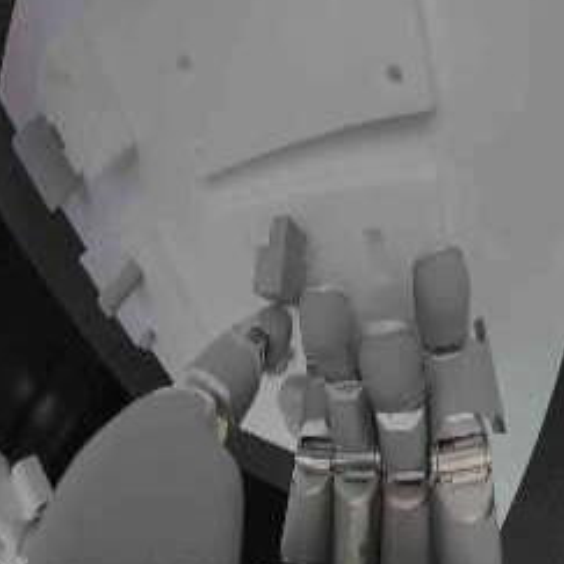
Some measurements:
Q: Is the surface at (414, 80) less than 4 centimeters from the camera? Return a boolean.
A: false
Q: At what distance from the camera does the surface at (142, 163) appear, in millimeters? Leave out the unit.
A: 180
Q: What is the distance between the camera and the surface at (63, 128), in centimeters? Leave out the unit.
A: 17.8
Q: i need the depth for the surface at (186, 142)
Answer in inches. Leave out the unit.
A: 5.8
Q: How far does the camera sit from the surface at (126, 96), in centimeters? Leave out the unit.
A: 15.3
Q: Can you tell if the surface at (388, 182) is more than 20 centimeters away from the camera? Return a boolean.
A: false
